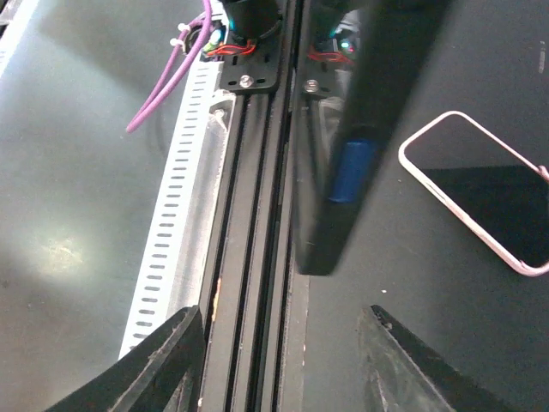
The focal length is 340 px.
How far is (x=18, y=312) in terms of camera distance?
358 millimetres

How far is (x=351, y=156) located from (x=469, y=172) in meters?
0.276

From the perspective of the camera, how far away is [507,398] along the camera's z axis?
0.236 meters

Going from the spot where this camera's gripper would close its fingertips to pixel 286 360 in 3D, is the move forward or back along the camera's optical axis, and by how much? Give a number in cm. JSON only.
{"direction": "forward", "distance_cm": 18.5}

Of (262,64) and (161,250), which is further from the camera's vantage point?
(262,64)

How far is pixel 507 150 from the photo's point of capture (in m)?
0.292

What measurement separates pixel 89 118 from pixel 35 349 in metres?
0.284

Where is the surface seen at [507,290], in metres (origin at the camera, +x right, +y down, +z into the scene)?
(0.186, 0.066, 0.261)

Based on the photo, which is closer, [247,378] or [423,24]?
[423,24]

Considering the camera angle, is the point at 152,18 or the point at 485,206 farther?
the point at 152,18

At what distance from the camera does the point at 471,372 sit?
0.247 metres

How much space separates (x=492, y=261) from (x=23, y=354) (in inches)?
17.72

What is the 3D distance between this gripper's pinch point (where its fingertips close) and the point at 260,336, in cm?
21.5

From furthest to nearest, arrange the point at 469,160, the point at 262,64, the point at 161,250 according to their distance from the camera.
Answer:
the point at 262,64 → the point at 161,250 → the point at 469,160

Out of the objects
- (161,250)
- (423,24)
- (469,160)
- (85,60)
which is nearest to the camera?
(423,24)

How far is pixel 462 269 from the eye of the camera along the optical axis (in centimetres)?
27.4

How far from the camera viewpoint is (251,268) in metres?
0.320

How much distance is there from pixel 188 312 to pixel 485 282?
0.874ft

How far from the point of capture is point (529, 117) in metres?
0.308

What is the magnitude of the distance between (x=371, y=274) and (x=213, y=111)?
25.6 cm

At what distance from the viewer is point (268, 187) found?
0.346 metres

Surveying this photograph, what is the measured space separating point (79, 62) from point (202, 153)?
0.286 m

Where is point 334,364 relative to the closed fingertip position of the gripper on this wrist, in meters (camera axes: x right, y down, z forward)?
(0.048, 0.094, 0.175)

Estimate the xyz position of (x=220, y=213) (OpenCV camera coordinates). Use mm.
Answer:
(-52, 6, 346)

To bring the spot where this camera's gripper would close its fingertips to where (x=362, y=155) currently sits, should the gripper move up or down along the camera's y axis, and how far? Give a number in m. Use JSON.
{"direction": "up", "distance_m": 0.044}

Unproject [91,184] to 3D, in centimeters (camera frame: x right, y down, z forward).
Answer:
(-21.6, -2.7, 40.1)

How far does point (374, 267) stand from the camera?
291mm
